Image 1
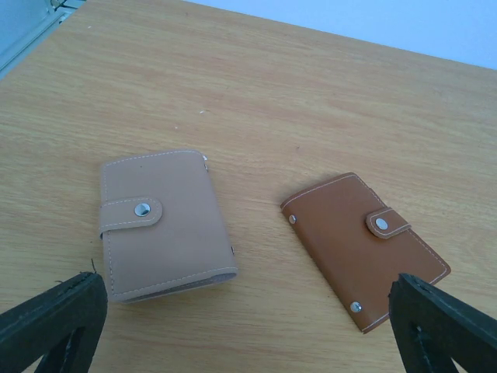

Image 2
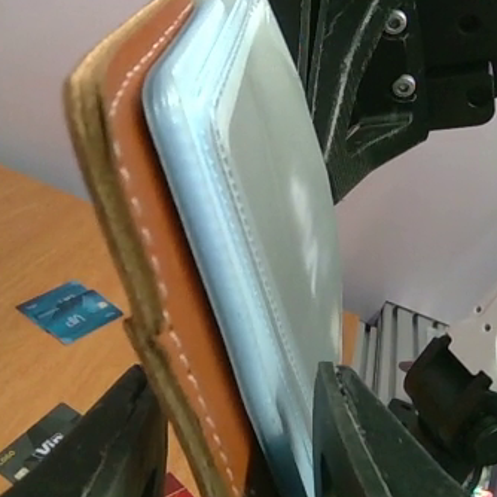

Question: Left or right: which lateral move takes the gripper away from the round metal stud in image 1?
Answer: right

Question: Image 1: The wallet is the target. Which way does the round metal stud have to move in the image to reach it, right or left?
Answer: right

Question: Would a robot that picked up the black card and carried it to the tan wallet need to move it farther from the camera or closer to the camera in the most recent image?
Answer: closer

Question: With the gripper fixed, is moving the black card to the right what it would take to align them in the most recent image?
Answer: yes

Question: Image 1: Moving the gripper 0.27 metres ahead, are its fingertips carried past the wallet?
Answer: yes

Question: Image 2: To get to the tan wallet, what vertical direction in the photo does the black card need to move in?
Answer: up

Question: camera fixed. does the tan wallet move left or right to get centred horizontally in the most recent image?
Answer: right

